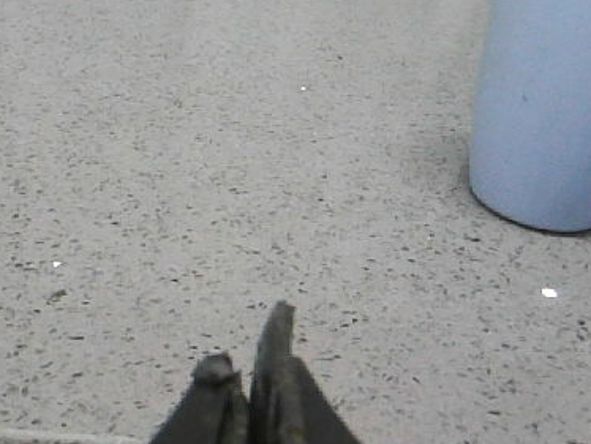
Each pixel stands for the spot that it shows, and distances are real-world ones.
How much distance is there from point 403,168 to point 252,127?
7.0cm

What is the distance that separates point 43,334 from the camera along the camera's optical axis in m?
0.206

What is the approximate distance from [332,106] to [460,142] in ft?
0.208

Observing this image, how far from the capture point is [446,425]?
7.86 inches

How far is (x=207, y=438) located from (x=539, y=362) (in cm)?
16.1

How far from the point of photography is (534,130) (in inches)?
10.82

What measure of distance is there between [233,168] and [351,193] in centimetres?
4.8

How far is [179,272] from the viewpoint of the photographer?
241 mm

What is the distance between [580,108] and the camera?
0.865 feet

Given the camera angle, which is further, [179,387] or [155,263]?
[155,263]

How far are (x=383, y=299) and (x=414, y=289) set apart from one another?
0.013 metres

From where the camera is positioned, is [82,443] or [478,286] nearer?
[82,443]

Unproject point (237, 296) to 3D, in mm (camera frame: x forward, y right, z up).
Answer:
(234, -18, -23)

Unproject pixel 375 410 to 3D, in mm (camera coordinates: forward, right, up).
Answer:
(201, 21, -49)

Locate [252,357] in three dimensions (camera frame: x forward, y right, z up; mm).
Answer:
(211, -12, -37)

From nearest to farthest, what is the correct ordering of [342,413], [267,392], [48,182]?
[267,392]
[342,413]
[48,182]

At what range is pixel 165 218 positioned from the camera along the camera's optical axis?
26.7 centimetres

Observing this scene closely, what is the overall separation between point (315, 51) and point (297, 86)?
0.060 metres

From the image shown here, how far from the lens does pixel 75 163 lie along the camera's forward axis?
0.957 feet

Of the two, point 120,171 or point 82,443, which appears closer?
point 82,443

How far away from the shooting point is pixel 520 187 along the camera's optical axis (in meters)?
0.290

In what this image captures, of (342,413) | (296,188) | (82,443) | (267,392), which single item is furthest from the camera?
(296,188)

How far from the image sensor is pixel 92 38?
1.366ft
